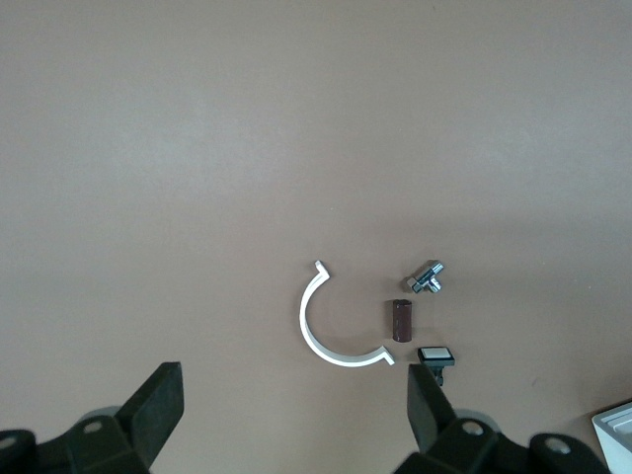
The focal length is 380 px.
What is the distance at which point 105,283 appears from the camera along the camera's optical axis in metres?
0.604

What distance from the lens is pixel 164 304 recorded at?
1.996 feet

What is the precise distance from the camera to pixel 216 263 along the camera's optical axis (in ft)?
1.961

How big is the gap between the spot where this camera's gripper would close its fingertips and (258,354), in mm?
480

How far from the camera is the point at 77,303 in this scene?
0.609m

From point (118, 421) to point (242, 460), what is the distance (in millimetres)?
631

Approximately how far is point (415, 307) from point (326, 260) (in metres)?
0.161

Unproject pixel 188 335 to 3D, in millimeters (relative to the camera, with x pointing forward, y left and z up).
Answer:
(616, 212, -152)

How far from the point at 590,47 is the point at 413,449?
26.81 inches

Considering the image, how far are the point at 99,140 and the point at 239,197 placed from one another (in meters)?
0.226

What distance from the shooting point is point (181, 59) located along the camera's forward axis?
55.1cm

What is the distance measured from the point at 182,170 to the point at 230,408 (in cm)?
39.5

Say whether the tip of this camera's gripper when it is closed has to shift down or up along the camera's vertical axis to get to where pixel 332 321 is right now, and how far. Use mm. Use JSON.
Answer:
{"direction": "down", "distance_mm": 66}

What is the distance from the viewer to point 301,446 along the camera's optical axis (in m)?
0.646

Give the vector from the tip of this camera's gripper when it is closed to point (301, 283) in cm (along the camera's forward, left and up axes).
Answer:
(43.8, 1.7, -0.5)

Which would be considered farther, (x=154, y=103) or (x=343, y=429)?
(x=343, y=429)

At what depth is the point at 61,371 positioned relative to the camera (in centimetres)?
62.7

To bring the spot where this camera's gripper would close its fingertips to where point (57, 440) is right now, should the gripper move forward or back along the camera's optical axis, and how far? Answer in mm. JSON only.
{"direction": "back", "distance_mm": 56}

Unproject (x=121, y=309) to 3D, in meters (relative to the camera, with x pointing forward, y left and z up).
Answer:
(0.610, 0.316, -0.110)

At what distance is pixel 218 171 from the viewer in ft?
1.889

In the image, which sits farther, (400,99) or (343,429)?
(343,429)

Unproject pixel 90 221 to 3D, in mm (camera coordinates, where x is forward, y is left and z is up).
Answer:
(588, 354, 30)

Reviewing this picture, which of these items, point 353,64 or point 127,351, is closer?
point 353,64

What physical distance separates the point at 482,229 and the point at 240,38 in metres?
0.458

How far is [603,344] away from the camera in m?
0.616
